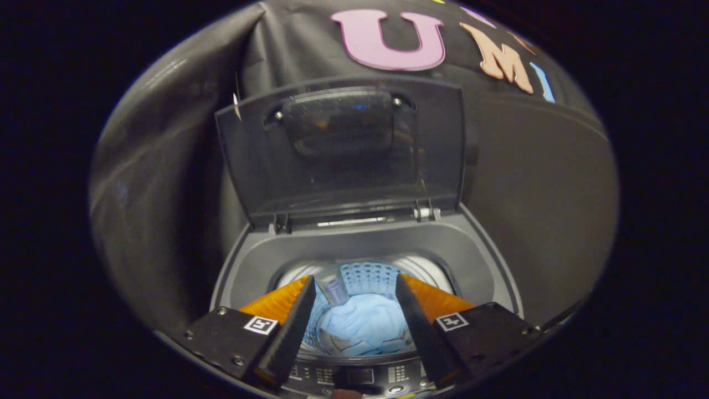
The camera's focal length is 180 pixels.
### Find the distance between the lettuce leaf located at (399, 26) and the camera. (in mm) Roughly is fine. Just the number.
can't see any lettuce leaf

